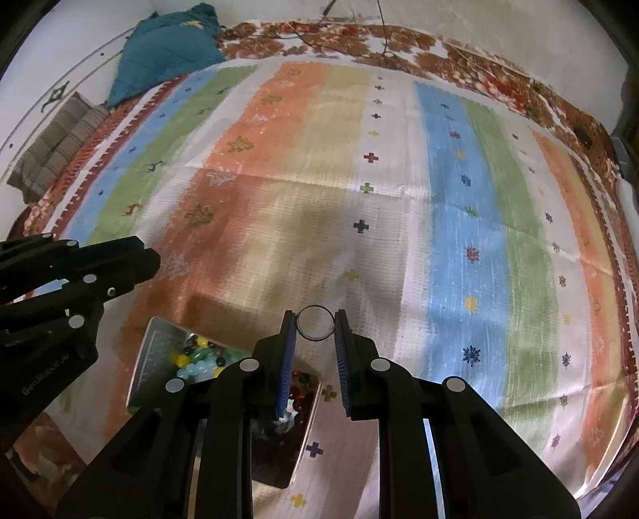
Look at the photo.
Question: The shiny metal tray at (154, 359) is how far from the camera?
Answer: 16 cm

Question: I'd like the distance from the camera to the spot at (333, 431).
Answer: 17 cm

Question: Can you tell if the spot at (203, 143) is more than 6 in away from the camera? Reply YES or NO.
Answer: YES

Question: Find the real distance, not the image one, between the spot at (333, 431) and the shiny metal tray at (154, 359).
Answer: 16 cm

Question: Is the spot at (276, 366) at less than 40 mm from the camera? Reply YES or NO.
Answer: NO

